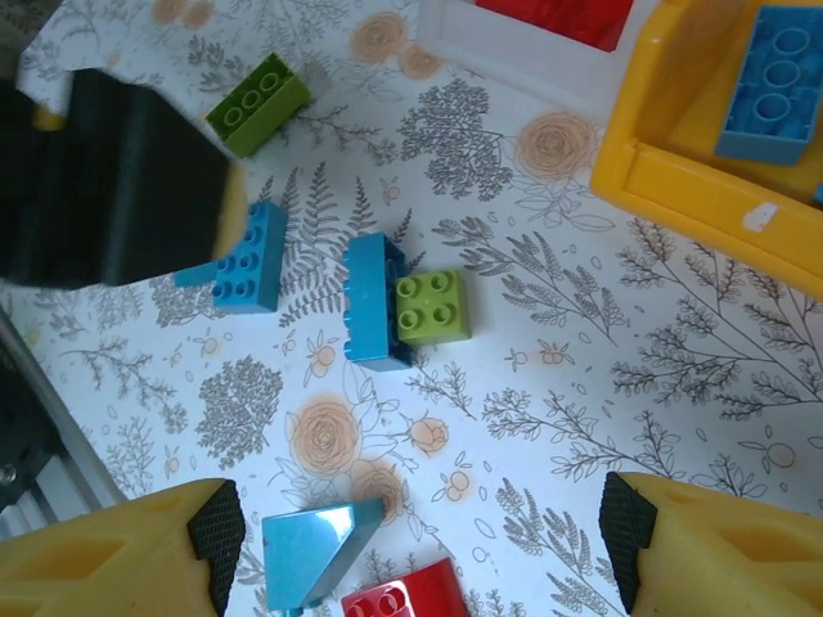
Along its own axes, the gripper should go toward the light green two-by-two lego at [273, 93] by 3.5 inches left and 2.4 inches up.
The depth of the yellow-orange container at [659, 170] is 7.8 inches.
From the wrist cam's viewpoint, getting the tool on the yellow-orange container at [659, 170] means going up.
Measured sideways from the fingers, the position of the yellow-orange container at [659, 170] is 3.8 inches right.
